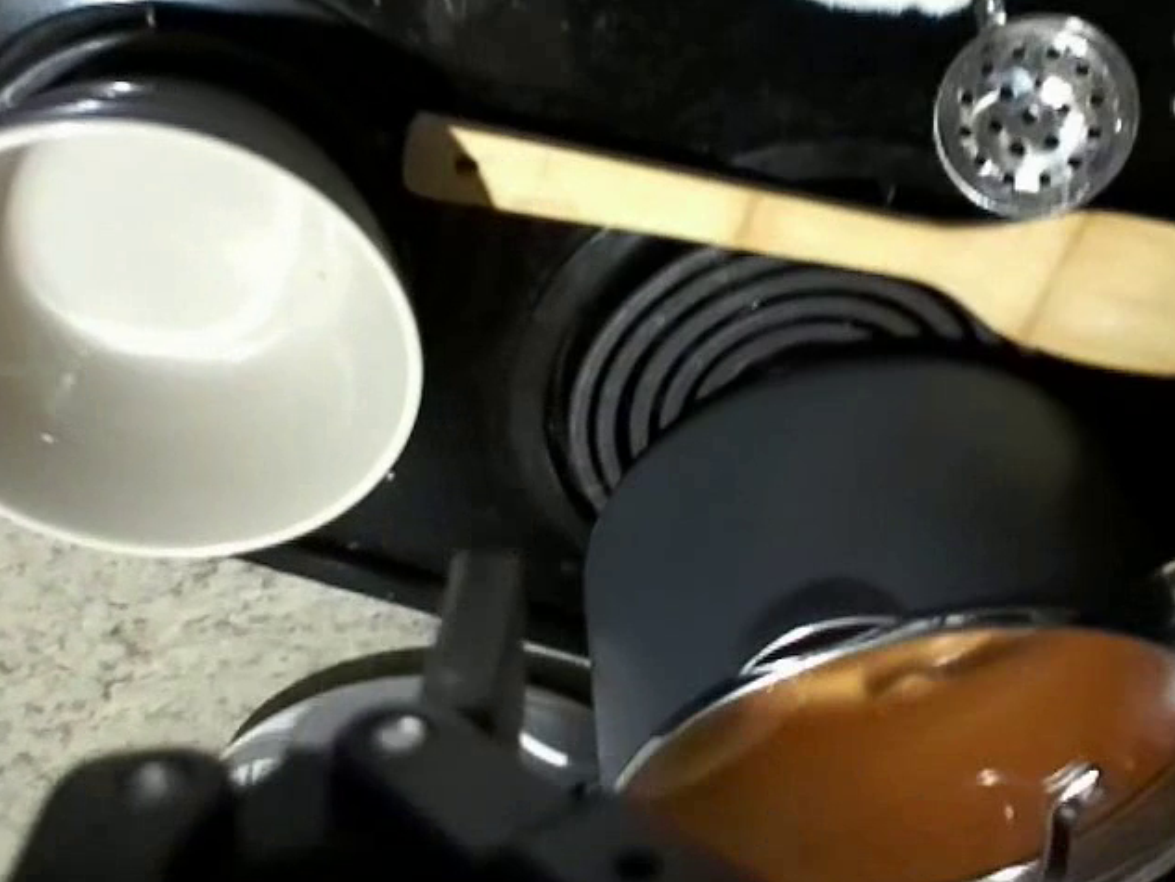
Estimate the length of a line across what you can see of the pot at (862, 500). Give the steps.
Real size ≈ 19.3 cm
Edges: (583, 605), (1099, 450)
Size in the image = √((1099 - 583)² + (605 - 450)²) = 539 px
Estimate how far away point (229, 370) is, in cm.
47.6
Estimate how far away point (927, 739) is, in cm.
55.7
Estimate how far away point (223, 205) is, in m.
0.441
